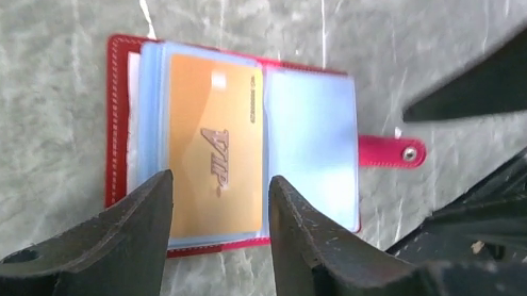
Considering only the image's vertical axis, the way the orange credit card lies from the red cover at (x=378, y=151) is up.
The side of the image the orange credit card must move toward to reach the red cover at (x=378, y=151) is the right.
